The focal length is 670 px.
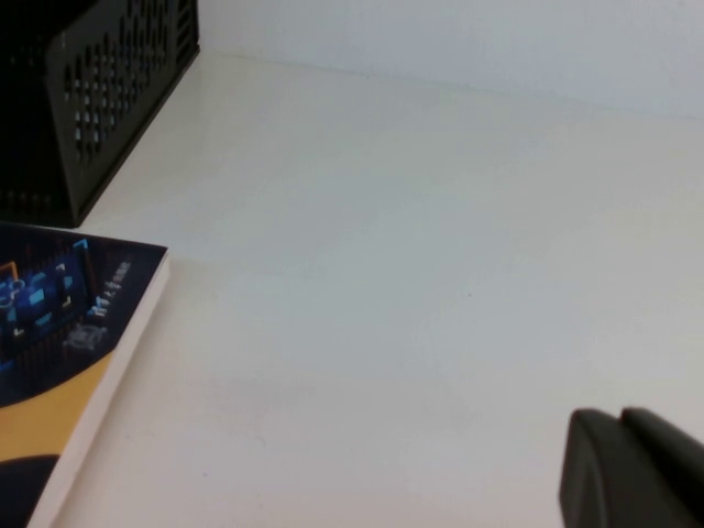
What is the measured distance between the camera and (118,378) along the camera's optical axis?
11.31 inches

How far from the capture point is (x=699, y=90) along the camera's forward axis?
0.559 metres

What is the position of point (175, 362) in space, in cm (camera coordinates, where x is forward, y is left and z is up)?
(31.6, 8.2, -4.0)

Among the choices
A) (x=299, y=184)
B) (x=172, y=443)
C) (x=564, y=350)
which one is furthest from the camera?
(x=299, y=184)

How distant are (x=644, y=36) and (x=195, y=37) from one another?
0.362m

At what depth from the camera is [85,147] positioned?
37.2 centimetres

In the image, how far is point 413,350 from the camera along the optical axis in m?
0.339

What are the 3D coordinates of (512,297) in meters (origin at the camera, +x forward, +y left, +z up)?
(0.378, -0.092, -0.011)

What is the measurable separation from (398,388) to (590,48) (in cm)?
37.0

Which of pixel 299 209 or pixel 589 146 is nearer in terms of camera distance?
pixel 299 209

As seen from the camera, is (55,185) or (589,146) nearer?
(55,185)

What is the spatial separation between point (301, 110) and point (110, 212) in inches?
7.18

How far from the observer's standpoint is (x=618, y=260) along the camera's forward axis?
416 millimetres

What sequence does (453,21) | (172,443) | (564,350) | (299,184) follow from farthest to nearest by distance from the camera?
(453,21), (299,184), (564,350), (172,443)

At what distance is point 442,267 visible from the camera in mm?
391

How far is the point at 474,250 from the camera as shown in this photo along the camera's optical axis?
0.407 m

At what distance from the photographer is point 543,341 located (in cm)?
35.4

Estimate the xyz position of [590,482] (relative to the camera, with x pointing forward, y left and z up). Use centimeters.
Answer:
(10.2, -3.6, -3.1)

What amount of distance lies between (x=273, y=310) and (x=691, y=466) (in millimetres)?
270

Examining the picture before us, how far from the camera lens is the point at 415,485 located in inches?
11.07

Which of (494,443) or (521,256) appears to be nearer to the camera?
(494,443)

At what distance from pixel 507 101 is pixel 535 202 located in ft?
0.483

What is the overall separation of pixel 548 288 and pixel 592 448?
0.297 m
